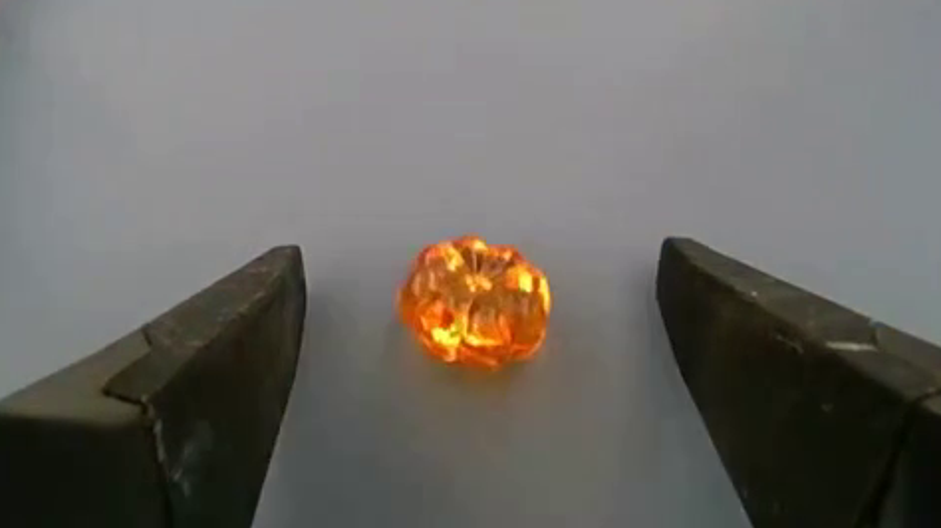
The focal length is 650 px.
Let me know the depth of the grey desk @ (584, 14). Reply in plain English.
The camera is 147 mm from the grey desk.
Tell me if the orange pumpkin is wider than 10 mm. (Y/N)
Y.
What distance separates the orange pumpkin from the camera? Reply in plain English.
I'd say 100 mm.
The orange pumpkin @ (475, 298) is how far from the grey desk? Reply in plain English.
It's about 78 mm.
